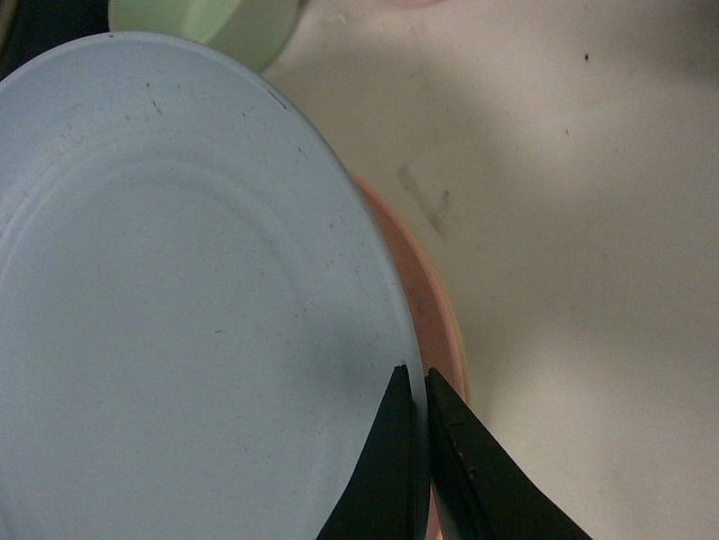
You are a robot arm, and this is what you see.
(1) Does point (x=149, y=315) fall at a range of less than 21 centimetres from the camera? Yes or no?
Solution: Yes
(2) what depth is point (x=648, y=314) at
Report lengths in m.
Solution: 0.155 metres
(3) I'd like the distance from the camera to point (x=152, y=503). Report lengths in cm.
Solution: 14.7 centimetres
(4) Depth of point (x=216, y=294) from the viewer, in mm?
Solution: 139 millimetres
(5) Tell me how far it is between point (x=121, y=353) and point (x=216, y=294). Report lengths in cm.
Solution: 4.5 centimetres
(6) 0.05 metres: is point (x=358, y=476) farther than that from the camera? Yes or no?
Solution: Yes
